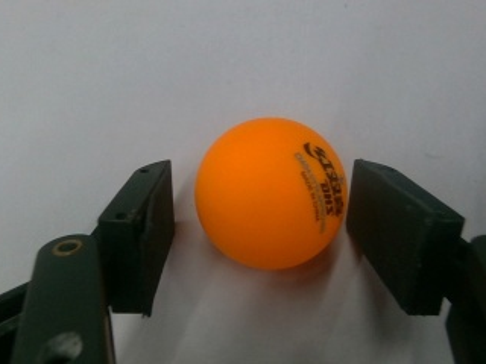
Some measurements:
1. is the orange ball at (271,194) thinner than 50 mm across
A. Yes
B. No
A
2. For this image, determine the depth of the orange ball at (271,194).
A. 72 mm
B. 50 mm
A
